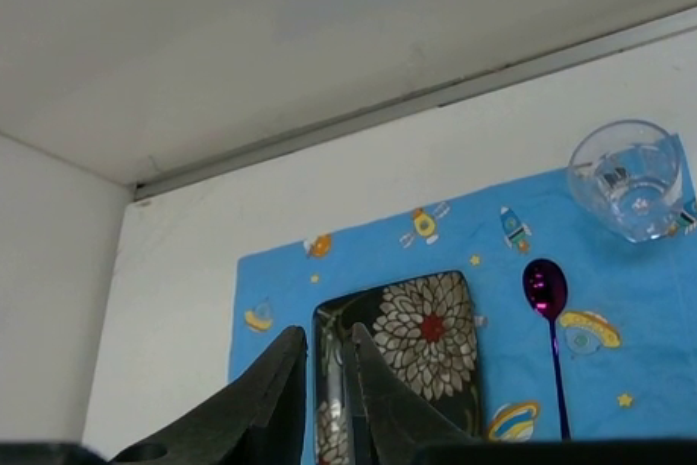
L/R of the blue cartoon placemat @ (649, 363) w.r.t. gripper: Right.
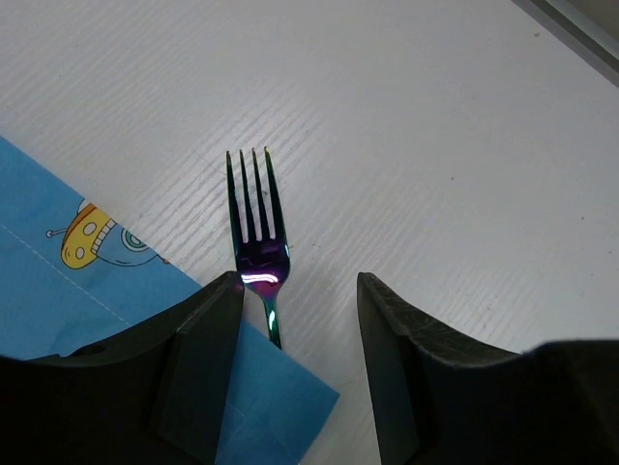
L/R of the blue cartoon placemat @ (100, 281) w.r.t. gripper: Left.
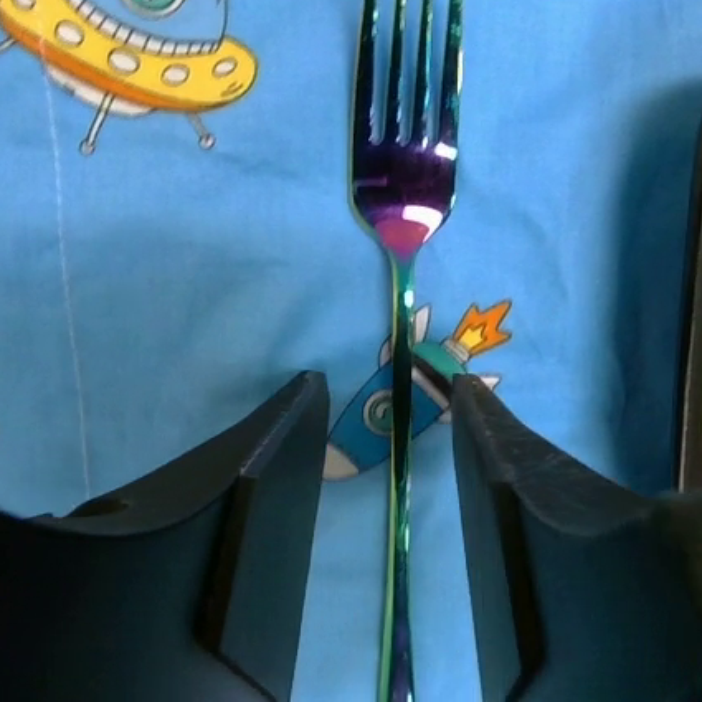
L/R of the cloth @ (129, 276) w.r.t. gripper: Left.
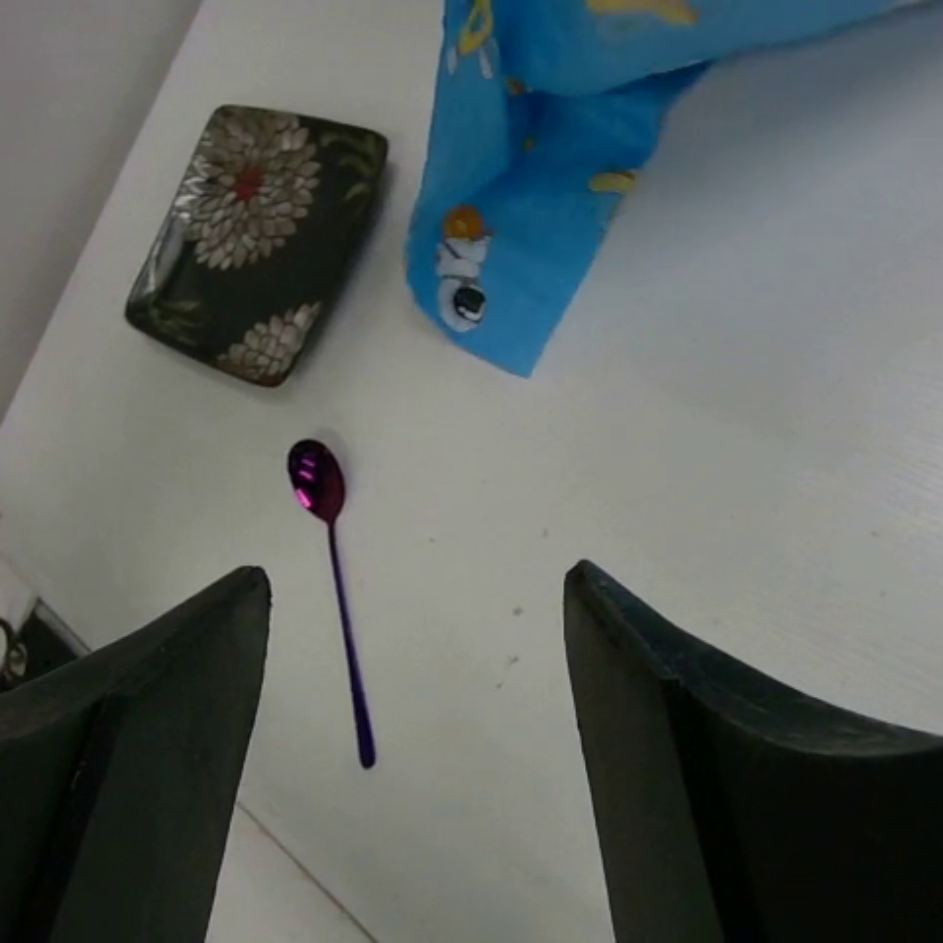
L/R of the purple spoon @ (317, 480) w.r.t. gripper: Left.
